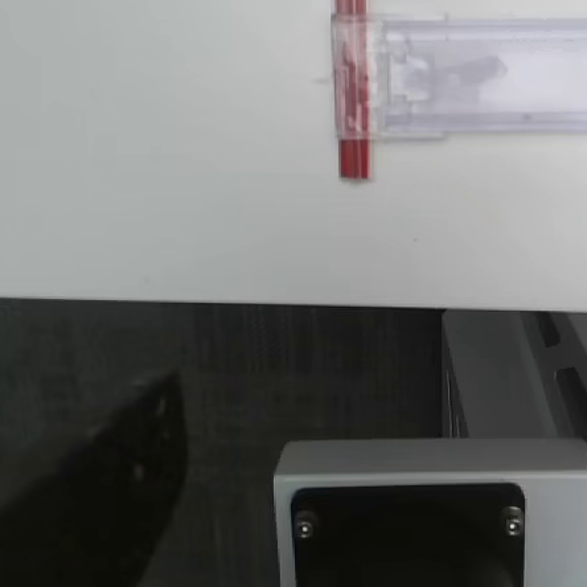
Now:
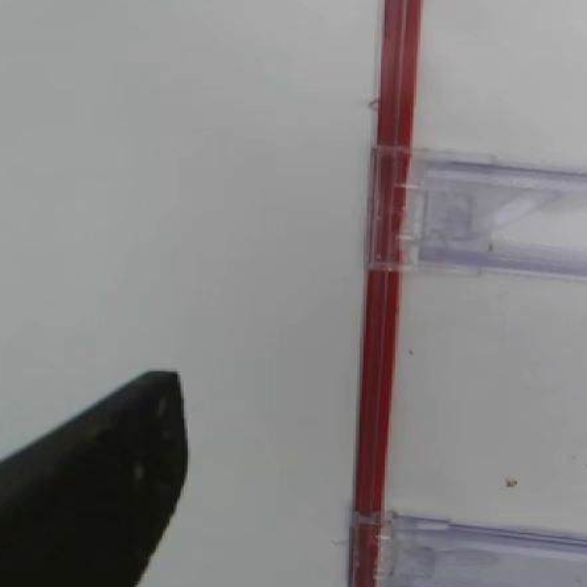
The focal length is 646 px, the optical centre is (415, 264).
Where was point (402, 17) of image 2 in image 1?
out of view
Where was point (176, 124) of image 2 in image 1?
out of view
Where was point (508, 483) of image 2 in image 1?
out of view
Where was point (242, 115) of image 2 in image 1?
out of view
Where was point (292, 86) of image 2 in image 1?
out of view
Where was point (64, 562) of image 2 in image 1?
on the gripper
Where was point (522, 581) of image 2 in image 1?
[537, 100]
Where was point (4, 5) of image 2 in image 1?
out of view
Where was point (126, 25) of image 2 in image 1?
out of view
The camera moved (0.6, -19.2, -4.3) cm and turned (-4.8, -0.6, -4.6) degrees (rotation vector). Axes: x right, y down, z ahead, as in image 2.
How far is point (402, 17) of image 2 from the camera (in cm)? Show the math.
Same point in image 1: out of view, so can't triangulate
Depth by eye ≈ 18.2 cm
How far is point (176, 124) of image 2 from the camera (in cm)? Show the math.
Same point in image 1: out of view, so can't triangulate
Depth by eye ≈ 19.8 cm
